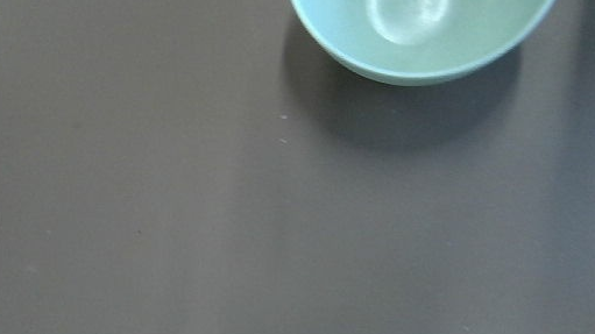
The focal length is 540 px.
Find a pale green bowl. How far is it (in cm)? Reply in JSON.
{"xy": [408, 12], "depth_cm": 30.7}
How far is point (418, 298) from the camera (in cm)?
29.7
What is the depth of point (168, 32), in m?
0.336
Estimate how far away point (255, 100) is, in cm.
32.3
